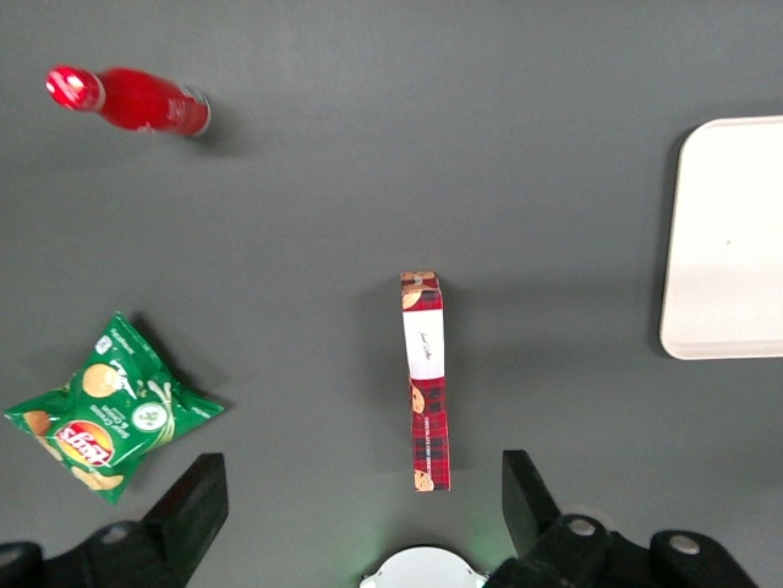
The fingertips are 39.3 centimeters off the table.
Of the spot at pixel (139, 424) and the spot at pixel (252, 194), the spot at pixel (252, 194) is lower.
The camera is 53.3 centimeters above the table.
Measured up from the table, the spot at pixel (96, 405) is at 6.5 centimeters.
